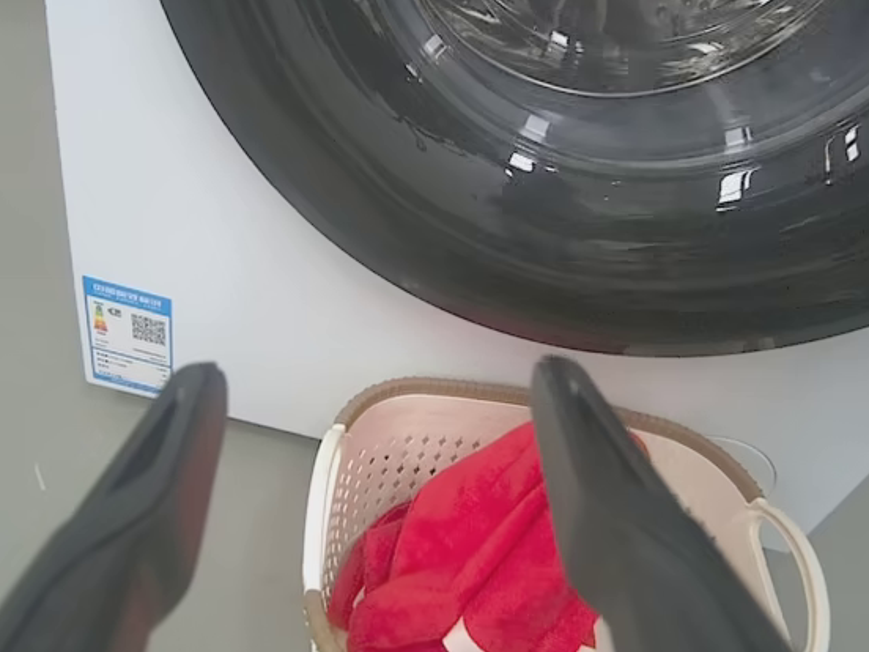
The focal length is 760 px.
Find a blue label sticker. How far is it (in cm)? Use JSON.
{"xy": [128, 315], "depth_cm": 58.6}
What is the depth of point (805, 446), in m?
0.554
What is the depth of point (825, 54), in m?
0.422
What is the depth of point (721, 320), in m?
0.455
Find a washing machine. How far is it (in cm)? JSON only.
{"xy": [506, 19], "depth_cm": 44.9}
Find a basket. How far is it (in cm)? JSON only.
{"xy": [414, 426], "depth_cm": 54.7}
